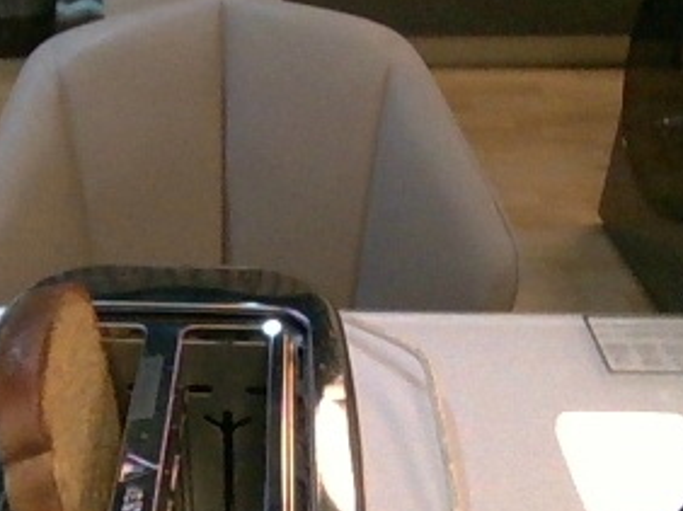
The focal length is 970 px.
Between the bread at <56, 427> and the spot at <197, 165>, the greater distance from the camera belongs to the spot at <197, 165>.
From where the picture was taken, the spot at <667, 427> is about 68.0cm away.
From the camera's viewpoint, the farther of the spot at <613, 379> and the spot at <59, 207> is the spot at <59, 207>.
